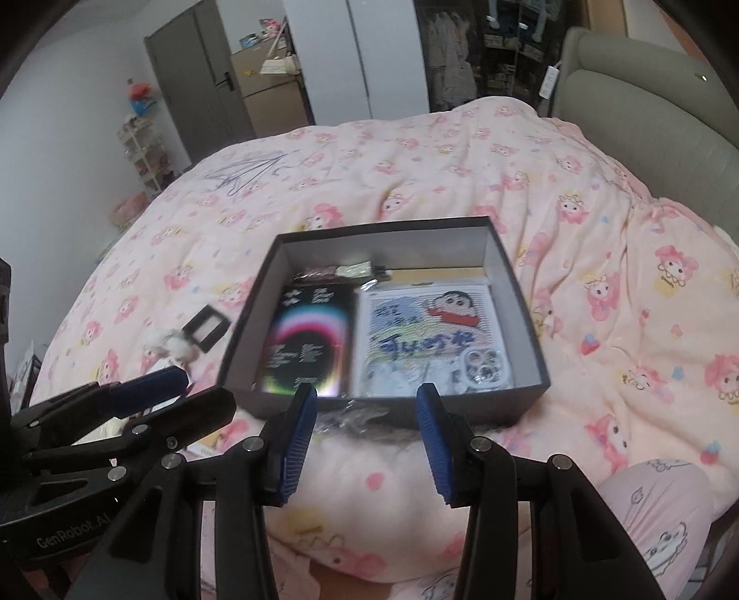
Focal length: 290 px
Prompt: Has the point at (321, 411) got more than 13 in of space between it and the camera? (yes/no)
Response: no

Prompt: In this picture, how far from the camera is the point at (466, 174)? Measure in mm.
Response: ~538 mm

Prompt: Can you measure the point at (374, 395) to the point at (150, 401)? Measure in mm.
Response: ~210 mm

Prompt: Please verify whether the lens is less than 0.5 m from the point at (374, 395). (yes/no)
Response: yes

